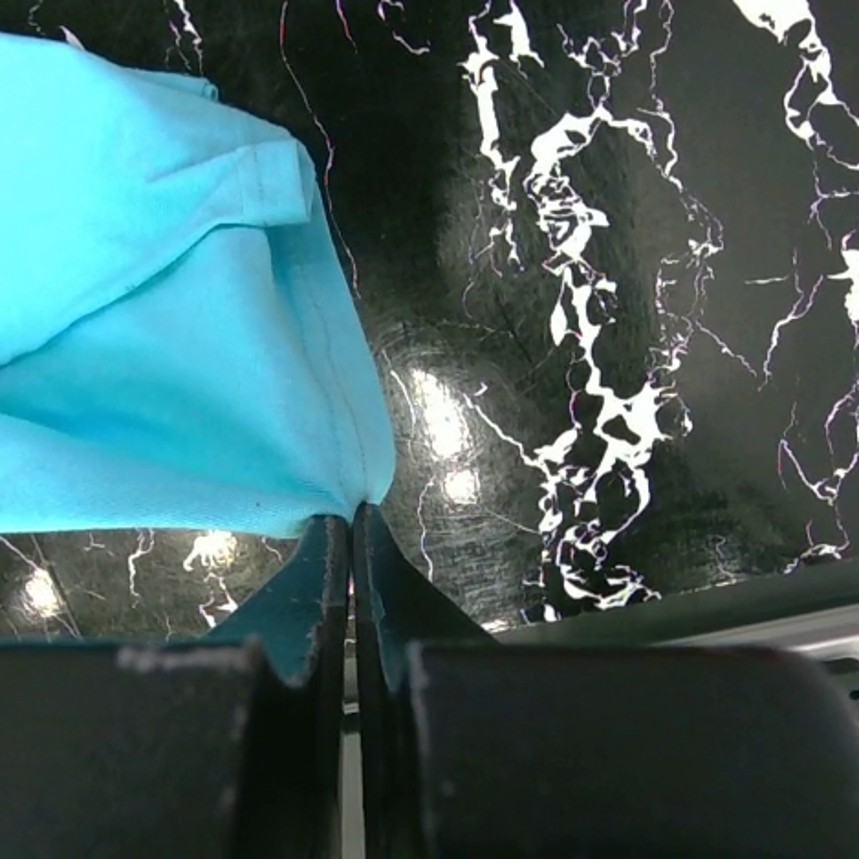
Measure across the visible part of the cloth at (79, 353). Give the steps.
Physical size ≈ 15.8 cm
Edges: (79, 50), (79, 528)
Size in the image = 528 - 50 = 478 px
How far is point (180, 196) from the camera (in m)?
0.245
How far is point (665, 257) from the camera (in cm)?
27.4
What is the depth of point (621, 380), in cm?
29.3
